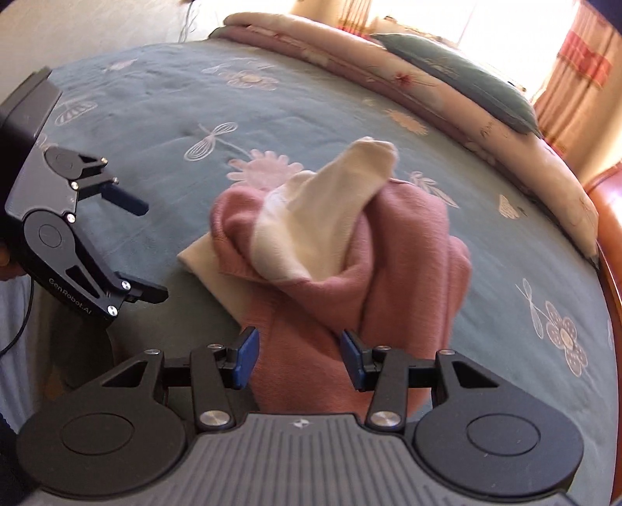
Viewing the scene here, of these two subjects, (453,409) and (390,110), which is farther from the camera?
(390,110)

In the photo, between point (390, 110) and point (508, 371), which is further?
point (390, 110)

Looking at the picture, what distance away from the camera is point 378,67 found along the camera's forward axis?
83.2 cm

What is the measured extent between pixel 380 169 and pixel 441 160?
505mm

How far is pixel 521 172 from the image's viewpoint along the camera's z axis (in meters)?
0.717

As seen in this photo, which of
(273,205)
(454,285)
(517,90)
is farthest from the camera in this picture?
(517,90)

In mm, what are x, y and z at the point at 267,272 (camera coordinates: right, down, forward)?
(-25, 4, 206)

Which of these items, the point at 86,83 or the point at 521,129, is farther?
the point at 521,129

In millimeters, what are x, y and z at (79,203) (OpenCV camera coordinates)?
(-281, -81, 280)

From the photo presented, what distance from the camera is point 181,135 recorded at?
0.405 m

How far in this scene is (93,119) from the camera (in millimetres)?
397

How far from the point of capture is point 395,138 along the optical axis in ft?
2.067

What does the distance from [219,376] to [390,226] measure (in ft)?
0.565

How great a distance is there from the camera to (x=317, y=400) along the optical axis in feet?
0.574

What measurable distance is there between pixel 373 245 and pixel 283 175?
0.776 feet

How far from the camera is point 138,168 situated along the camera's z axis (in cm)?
33.8

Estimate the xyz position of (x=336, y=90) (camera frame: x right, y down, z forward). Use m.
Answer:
(0.107, -0.549, 0.773)

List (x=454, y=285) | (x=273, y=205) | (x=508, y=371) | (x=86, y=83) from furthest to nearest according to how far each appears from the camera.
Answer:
(x=86, y=83), (x=508, y=371), (x=273, y=205), (x=454, y=285)

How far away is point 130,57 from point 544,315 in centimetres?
135.5

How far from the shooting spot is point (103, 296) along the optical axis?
0.147m

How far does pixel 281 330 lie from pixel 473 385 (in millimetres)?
150

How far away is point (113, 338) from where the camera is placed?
0.206 metres

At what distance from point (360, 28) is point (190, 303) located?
8.955 ft
